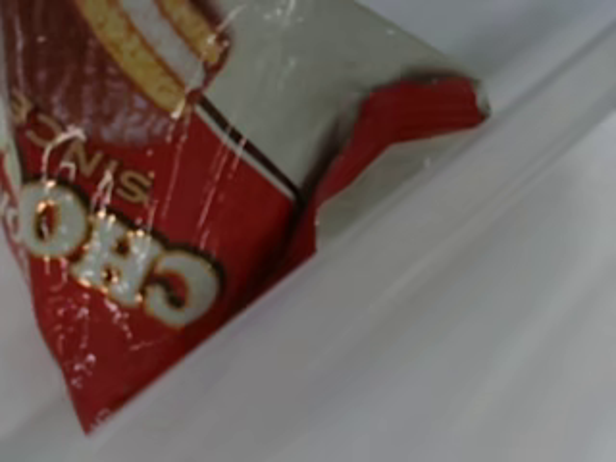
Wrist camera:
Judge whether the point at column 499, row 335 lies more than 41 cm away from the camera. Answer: no
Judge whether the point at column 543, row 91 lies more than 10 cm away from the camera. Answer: yes
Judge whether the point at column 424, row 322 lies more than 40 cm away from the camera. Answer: no
